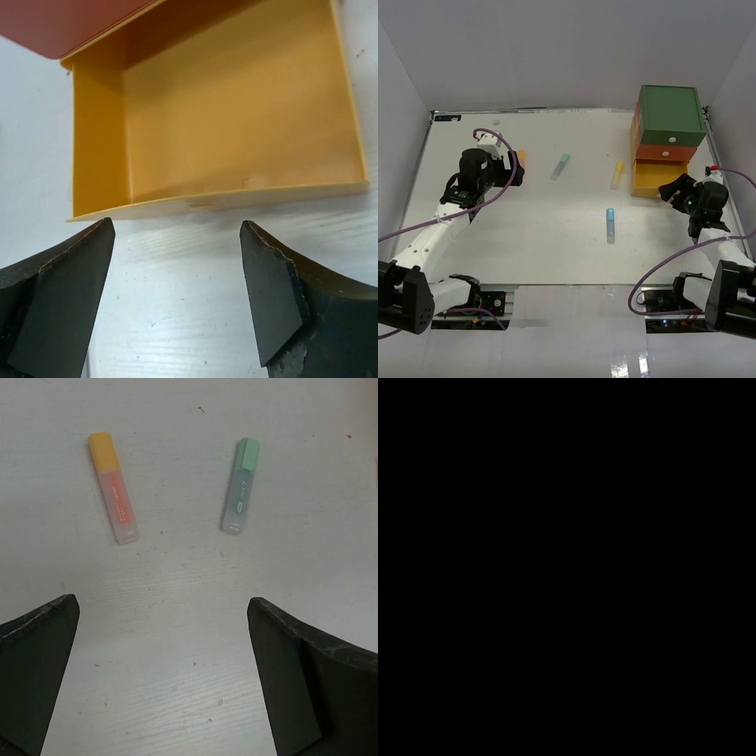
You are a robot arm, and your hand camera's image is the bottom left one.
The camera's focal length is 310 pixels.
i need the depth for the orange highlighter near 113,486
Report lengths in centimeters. 31.2 centimeters
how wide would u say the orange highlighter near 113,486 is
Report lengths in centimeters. 2.4 centimeters
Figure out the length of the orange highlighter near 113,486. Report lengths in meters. 0.117 meters
